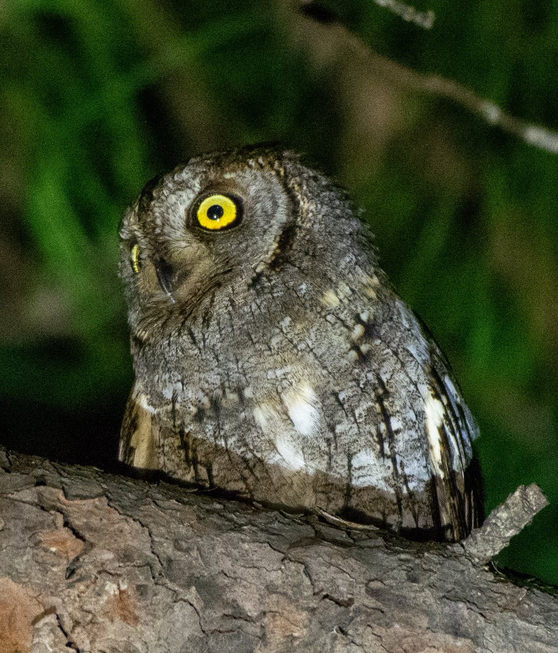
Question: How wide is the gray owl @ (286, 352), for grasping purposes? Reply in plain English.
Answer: 89mm or so.

